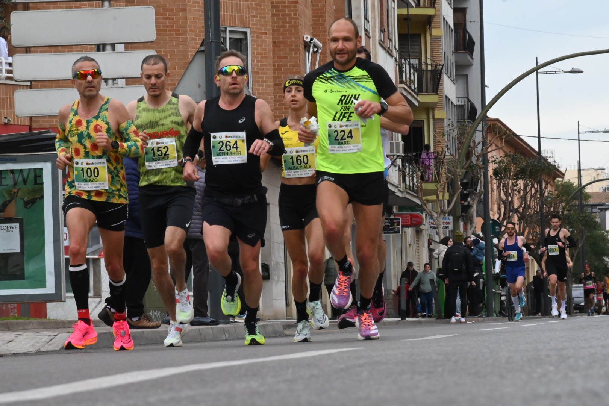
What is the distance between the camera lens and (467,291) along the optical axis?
32.9 meters

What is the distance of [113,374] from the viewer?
542 centimetres

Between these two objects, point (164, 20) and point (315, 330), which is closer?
point (315, 330)

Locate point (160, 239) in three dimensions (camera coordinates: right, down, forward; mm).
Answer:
(-1199, 303, 10250)

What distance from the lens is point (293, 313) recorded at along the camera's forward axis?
3152cm

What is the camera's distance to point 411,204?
48.2m

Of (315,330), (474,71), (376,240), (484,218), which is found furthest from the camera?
(474,71)

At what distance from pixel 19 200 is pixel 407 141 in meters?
39.6

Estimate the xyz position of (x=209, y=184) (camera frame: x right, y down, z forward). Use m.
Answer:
(-0.77, -0.15, 9.92)

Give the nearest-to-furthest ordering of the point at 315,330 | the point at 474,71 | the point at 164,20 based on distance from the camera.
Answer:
the point at 315,330
the point at 164,20
the point at 474,71

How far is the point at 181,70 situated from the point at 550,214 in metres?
41.7

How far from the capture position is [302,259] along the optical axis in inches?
442

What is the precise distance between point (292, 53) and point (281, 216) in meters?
19.7

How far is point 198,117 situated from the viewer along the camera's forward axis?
9977 millimetres

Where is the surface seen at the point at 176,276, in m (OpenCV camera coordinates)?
(-1.07, 0.62, 10.29)

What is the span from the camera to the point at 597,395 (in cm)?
395

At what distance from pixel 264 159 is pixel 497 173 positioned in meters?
51.5

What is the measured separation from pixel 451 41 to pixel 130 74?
171 feet

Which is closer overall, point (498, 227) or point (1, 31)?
point (1, 31)

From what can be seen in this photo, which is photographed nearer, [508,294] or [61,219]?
[61,219]

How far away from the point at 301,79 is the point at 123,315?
3393 millimetres

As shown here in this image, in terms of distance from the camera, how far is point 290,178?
37.9 ft

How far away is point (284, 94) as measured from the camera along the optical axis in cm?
1203
